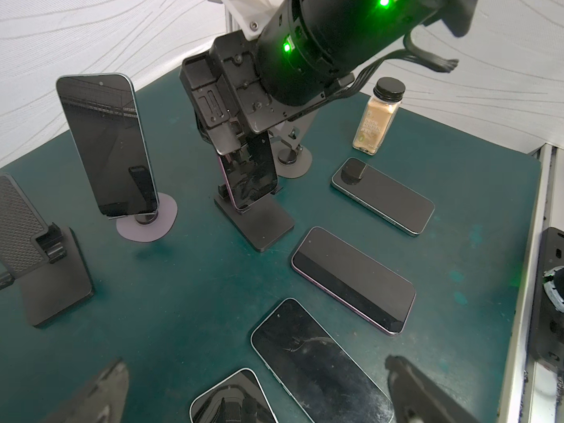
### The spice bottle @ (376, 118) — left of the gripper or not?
No

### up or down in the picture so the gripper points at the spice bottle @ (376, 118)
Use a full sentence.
Pointing the TCP at the spice bottle @ (376, 118) means moving it in the image up.

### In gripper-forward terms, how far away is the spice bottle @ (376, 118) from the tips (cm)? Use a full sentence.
Measured along the approach axis, the fingertips are short of the spice bottle @ (376, 118) by 37 centimetres.

